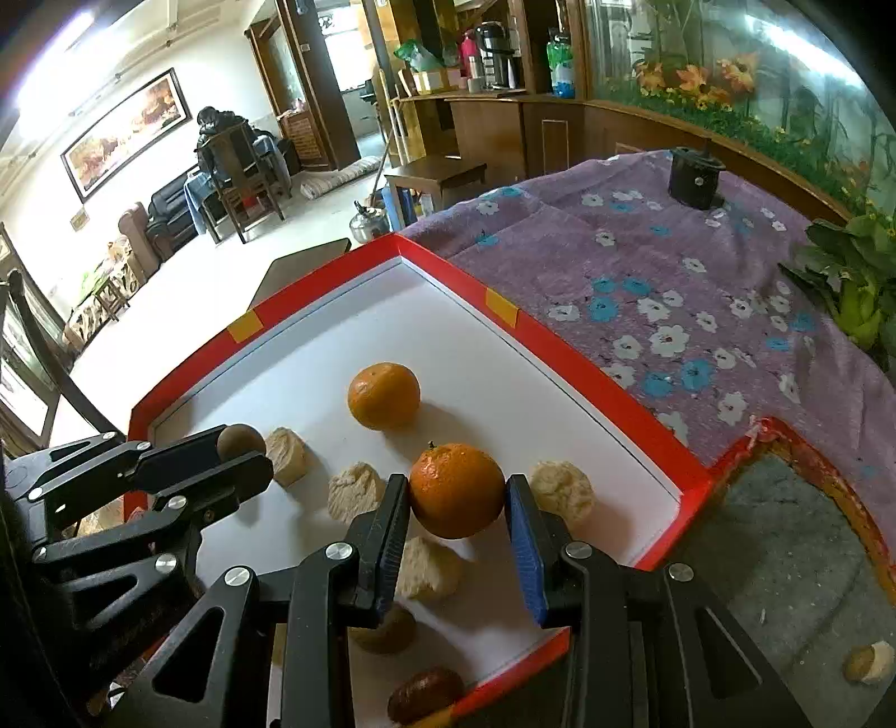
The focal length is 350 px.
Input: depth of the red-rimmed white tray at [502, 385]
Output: 17.3 cm
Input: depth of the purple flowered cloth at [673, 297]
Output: 19.9 cm
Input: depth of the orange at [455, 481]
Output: 10.8 cm
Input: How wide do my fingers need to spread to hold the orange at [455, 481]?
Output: 3.2 cm
